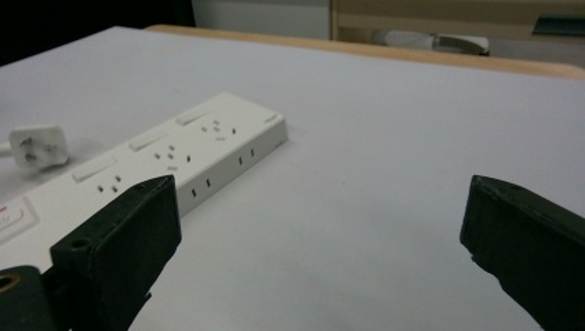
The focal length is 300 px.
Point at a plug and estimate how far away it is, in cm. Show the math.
Pixel: (37, 144)
Edge pixels: (30, 125), (35, 168)
Span in the image = sqrt((35 - 30)^2 + (168 - 125)^2) = 43 px
True span: about 3.6 cm
Distance = focal length * true span / span in the image = 300 * 3.6 / 43 = 25.1 cm
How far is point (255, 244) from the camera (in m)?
0.186
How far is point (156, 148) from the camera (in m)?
0.235
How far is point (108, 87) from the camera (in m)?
0.397
